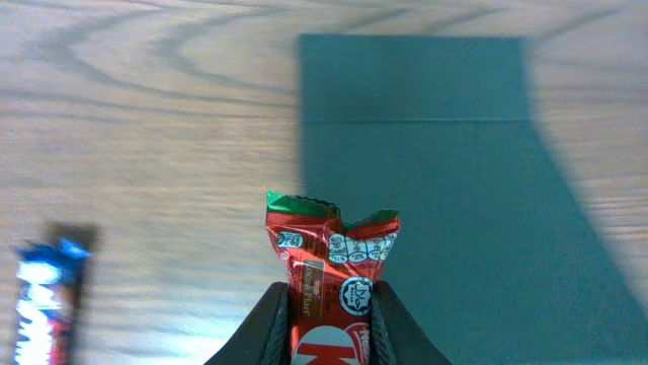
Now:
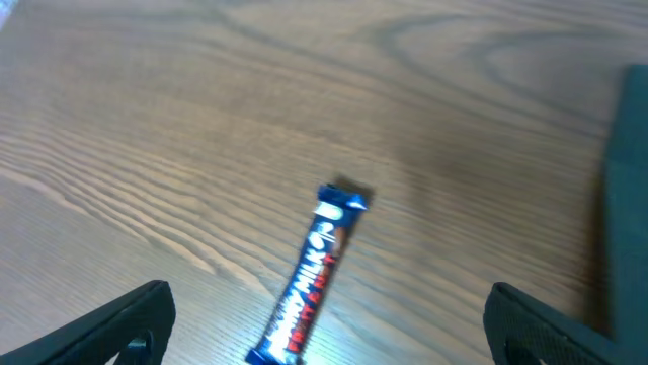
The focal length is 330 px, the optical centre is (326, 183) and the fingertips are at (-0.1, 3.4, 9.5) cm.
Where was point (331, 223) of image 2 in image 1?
[46, 288]
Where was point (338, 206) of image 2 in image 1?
[52, 261]
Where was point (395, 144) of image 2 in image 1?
[105, 168]
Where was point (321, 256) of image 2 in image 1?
[47, 329]
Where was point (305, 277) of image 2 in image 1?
[28, 360]
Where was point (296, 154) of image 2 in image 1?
out of view
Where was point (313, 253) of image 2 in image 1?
[29, 327]
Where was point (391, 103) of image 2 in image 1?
[88, 125]
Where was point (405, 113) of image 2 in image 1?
[107, 131]
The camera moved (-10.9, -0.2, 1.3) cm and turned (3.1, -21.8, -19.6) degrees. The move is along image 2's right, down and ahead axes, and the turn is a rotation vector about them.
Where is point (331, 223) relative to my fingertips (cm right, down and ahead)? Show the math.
Match in image 1: (46, 288)
Lens distortion: small
Without the rotation = (46, 288) rotated by (-3.1, 21.8, 19.6) degrees = (196, 222)
Disparity in x = 196 - 331 = -135 px
Pixels from centre = 196 - 326 = -130 px
Depth = (focal length · move right - pixels from centre · move ahead) / disparity = (330 · (-10.9) - (-130) · 1.3) / (-135) = (-3597 - (-169)) / (-135) = -3428 / (-135) = 25.4 cm
Right of the camera = (x - centre x) · depth / focal length = (331 - 326) · 25.4 / 330 = 0.4 cm
Down from the camera = (y - centre y) · depth / focal length = (223 - 183) · 25.4 / 330 = 3.1 cm
Offset = (right, down, depth) - fingertips = (0.4, 3.1, 25.4) - (-0.1, 3.4, 9.5) = (0.5, -0.3, 15.9) cm
Would closing now pinch that exact spot? no
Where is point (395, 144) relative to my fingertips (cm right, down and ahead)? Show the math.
Match in image 1: (105, 168)
Lens distortion: small
Without the rotation = (105, 168) rotated by (-3.1, 21.8, 19.6) degrees = (266, 144)
Disparity in x = 266 - 395 = -129 px
Pixels from centre = 266 - 326 = -60 px
Depth = (focal length · move right - pixels from centre · move ahead) / disparity = (330 · (-10.9) - (-60) · 1.3) / (-129) = (-3597 - (-78)) / (-129) = -3519 / (-129) = 27.3 cm
Right of the camera = (x - centre x) · depth / focal length = (395 - 326) · 27.3 / 330 = 5.7 cm
Down from the camera = (y - centre y) · depth / focal length = (144 - 183) · 27.3 / 330 = -3.2 cm
Offset = (right, down, depth) - fingertips = (5.7, -3.2, 27.3) - (-0.1, 3.4, 9.5) = (5.8, -6.6, 17.8) cm
Would closing now pinch that exact spot? no
